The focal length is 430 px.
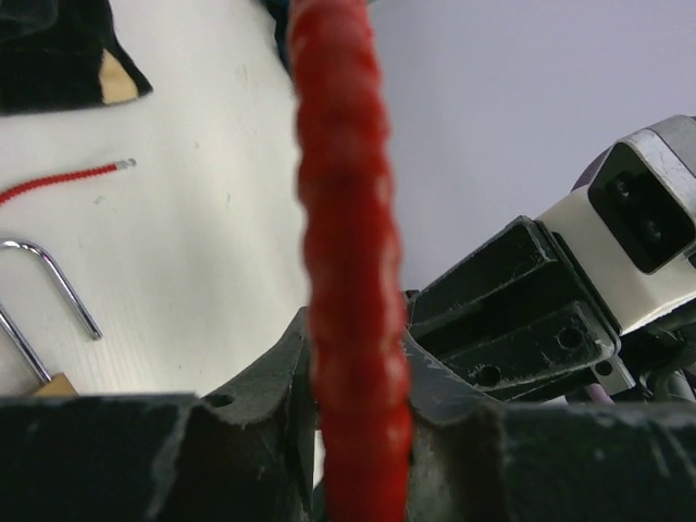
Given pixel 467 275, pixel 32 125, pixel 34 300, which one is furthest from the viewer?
pixel 32 125

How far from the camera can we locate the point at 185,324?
0.341 metres

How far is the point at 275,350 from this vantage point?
0.337ft

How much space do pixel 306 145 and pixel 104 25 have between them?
349 mm

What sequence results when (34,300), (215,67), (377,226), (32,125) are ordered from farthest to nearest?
(215,67) > (32,125) > (34,300) > (377,226)

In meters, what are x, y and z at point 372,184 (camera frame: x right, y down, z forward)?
(0.003, -0.012, 0.067)

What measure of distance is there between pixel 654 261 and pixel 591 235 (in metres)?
0.023

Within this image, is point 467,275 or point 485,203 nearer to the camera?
point 467,275

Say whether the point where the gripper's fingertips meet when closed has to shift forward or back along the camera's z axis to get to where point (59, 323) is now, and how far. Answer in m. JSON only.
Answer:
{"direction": "forward", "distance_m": 0.108}

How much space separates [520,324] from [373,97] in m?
0.128

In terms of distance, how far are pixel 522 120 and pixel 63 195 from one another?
647mm

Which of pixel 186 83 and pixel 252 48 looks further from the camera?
pixel 252 48

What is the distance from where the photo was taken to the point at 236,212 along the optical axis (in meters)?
0.428

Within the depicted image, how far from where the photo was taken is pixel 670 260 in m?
0.145

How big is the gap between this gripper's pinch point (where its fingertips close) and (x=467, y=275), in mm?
55

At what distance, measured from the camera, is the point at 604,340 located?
5.83 inches

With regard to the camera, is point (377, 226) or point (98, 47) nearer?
point (377, 226)

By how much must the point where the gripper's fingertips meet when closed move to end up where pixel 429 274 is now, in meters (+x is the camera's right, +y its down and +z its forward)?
(0.140, 0.008, 0.636)

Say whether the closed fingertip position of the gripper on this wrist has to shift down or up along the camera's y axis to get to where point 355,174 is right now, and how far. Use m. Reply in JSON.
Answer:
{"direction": "up", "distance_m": 0.032}

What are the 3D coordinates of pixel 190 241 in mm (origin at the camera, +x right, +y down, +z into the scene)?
(-142, -16, 366)

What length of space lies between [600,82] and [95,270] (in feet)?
2.314

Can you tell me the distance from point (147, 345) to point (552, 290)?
0.897 feet

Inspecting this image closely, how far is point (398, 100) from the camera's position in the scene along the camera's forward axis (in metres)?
0.772

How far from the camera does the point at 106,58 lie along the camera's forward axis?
12.36 inches

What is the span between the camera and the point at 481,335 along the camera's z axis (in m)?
0.176

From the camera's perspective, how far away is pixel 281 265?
0.474m

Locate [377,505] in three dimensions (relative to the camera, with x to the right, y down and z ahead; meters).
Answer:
(0.004, 0.040, 0.069)
